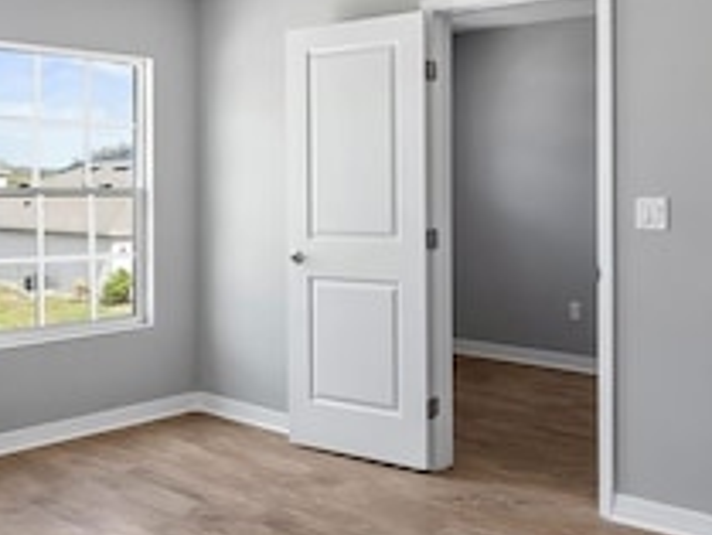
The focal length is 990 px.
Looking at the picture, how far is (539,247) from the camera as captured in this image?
281 inches

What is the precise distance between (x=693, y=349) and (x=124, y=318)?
3079 mm

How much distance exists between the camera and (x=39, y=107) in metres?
4.99

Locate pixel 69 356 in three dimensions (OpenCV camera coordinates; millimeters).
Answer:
(-1420, 442, 5033)

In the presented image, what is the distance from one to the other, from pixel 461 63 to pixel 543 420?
3181 mm

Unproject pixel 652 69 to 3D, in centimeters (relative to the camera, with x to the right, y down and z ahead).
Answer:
(109, -72, 358)

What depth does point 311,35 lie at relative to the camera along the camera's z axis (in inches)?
186

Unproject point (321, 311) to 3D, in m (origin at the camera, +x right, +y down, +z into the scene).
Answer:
(-0.15, 0.21, 4.77)

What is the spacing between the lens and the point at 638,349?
366cm

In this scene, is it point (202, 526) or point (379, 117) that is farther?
point (379, 117)

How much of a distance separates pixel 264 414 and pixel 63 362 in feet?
3.41

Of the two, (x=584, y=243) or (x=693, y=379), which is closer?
(x=693, y=379)

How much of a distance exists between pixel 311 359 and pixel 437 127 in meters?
1.27

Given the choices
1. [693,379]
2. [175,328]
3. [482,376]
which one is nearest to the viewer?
[693,379]

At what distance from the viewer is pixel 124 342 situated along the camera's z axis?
207 inches

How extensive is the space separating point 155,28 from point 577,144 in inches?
120

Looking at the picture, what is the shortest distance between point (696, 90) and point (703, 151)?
219 mm

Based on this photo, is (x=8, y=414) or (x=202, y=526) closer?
(x=202, y=526)

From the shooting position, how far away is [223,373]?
5.47 metres

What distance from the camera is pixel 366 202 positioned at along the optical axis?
15.0ft

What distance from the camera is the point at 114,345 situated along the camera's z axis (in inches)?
206

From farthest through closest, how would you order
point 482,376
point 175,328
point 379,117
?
point 482,376 > point 175,328 > point 379,117

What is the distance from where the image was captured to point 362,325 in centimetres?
459
